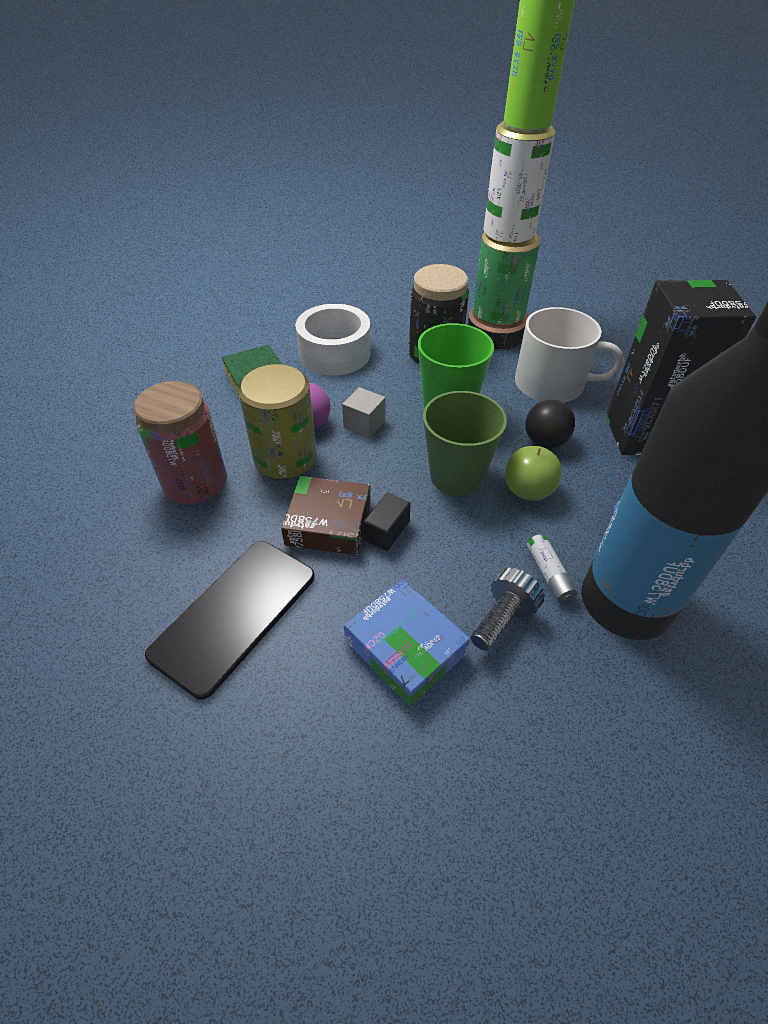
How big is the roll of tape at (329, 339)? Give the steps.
Real size ~ 9.5 cm
Edge pixels: (297, 341), (369, 338)
Size in pixels = sqrt((369 - 297)**2 + (341 - 338)**2) = 72 px
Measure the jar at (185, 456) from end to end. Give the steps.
Real size ~ 12.8 cm
Edge pixels: (161, 383), (200, 501)
Size in pixels = sqrt((200 - 161)**2 + (501 - 383)**2) = 124 px
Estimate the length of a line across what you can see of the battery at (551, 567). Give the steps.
Real size ~ 7.3 cm
Edge pixels: (534, 536), (569, 600)
Size in pixels = sqrt((569 - 534)**2 + (600 - 536)**2) = 73 px
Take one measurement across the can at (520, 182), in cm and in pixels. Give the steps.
Real size ~ 6.3 cm
Edge pixels: (490, 179), (544, 186)
Size in pixels = sqrt((544 - 490)**2 + (186 - 179)**2) = 54 px
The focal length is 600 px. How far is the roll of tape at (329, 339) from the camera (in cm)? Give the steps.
Distance from the camera = focal length * real size / size in pixels = 600 * 9.5 / 72 = 79.2 cm
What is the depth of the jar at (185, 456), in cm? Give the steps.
Distance from the camera = focal length * real size / size in pixels = 600 * 12.8 / 124 = 61.9 cm
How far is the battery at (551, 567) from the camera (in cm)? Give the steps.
Distance from the camera = focal length * real size / size in pixels = 600 * 7.3 / 73 = 60.0 cm
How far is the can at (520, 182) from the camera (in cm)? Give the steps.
Distance from the camera = focal length * real size / size in pixels = 600 * 6.3 / 54 = 70.0 cm
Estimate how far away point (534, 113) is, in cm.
64.3
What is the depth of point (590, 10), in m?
2.326
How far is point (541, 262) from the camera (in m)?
1.019
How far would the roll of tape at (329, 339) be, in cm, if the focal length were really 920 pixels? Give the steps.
Distance from the camera = focal length * real size / size in pixels = 920 * 9.5 / 72 = 121.4 cm
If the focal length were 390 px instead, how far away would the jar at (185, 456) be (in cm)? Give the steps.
Distance from the camera = focal length * real size / size in pixels = 390 * 12.8 / 124 = 40.3 cm
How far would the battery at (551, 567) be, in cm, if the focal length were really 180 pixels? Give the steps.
Distance from the camera = focal length * real size / size in pixels = 180 * 7.3 / 73 = 18.0 cm
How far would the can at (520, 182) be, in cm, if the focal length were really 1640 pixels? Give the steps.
Distance from the camera = focal length * real size / size in pixels = 1640 * 6.3 / 54 = 191.3 cm
